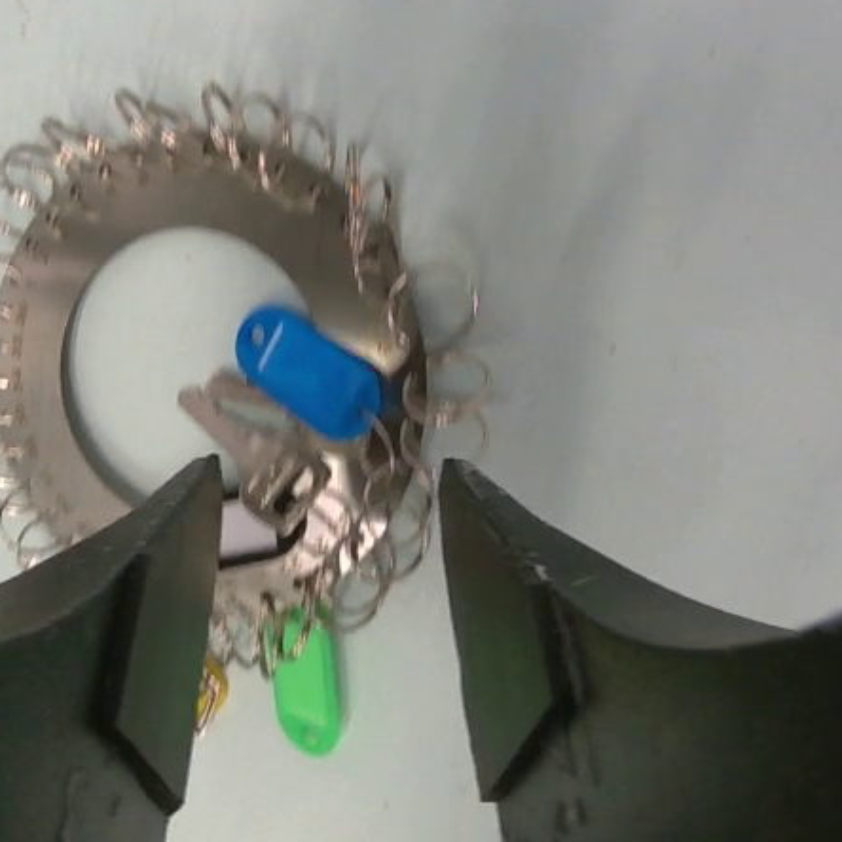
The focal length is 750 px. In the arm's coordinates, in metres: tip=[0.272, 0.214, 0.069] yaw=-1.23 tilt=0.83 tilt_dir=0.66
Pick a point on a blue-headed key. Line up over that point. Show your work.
Blue-headed key: at (313, 376)
Going straight down, the gripper lands at: (397, 432)
Offset right in the picture ~ -0.022 m
Offset up in the picture ~ 0.015 m
Picture right, in the arm's axes = (cos(yaw), sin(yaw)) = (cos(-1.23), sin(-1.23)) = (0.334, -0.942)
Picture up, in the arm's axes = (-sin(yaw), cos(yaw)) = (0.942, 0.334)
Move = offset right * picture right + offset up * picture up = -0.022 * (0.334, -0.942) + 0.015 * (0.942, 0.334) = (0.007, 0.026) m
Goal = tip + move = (0.272, 0.214) + (0.007, 0.026) = (0.279, 0.240) m
Distance to move = sqrt(0.007**2 + 0.026**2) = 0.027 m
Lined up to begin with (within 0.02 m)? 0.027 >= 0.02, so no
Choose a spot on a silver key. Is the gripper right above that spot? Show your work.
Silver key: at (283, 476)
Going straight down, the gripper lands at: (397, 432)
Offset right in the picture ~ -0.034 m
Offset up in the picture ~ -0.015 m
Picture right, in the arm's axes = (cos(yaw), sin(yaw)) = (cos(-1.23), sin(-1.23)) = (0.334, -0.942)
Picture up, in the arm's axes = (-sin(yaw), cos(yaw)) = (0.942, 0.334)
Move = offset right * picture right + offset up * picture up = -0.034 * (0.334, -0.942) + (-0.015) * (0.942, 0.334) = (-0.025, 0.027) m
Goal = tip + move = (0.272, 0.214) + (-0.025, 0.027) = (0.247, 0.241) m
Distance to move = sqrt((-0.025)**2 + 0.027**2) = 0.037 m
Lined up (within 0.02 m)? 0.037 >= 0.02, so no
